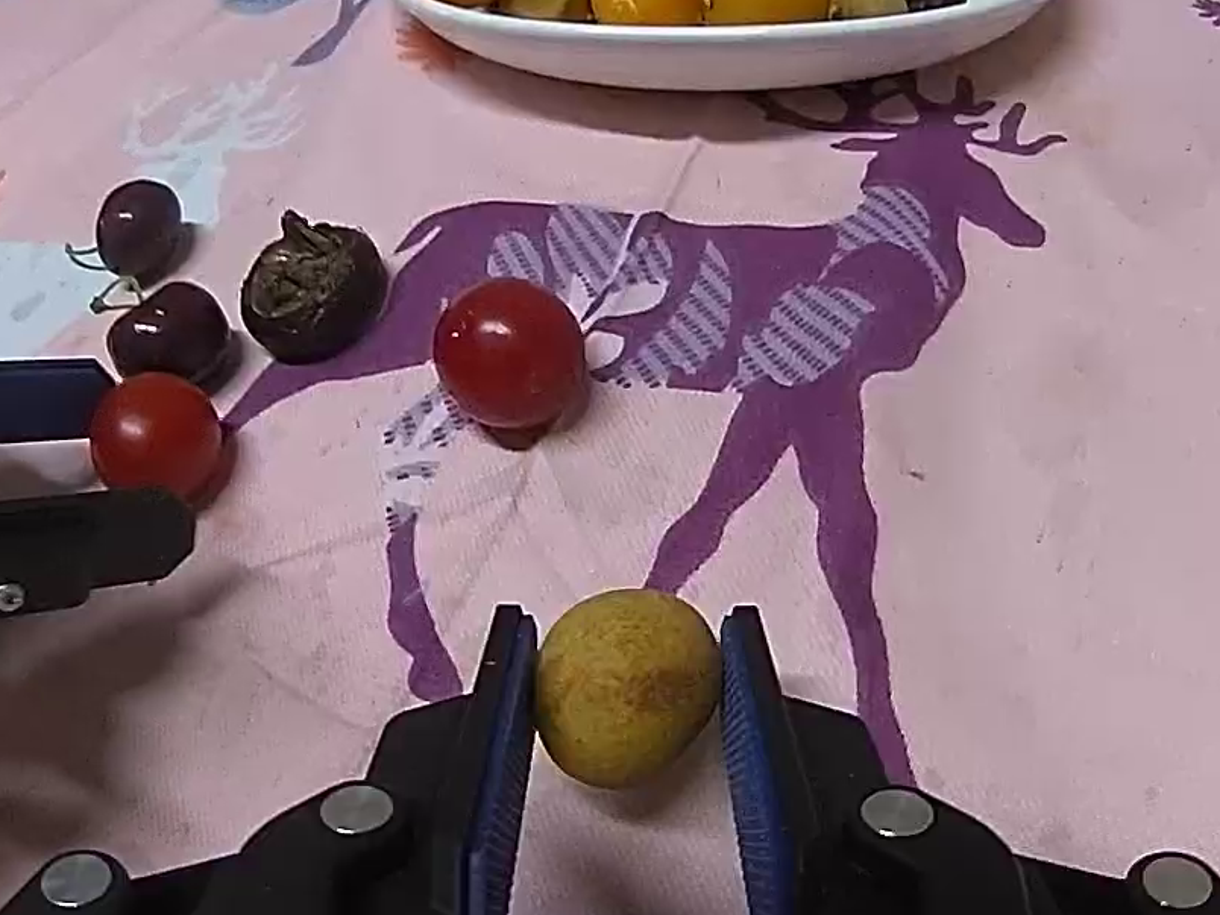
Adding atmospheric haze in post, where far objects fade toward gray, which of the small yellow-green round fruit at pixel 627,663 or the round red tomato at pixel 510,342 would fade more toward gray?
the round red tomato
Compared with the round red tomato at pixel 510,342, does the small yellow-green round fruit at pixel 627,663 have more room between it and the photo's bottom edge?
no
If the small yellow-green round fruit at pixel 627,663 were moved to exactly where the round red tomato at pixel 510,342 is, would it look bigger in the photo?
no
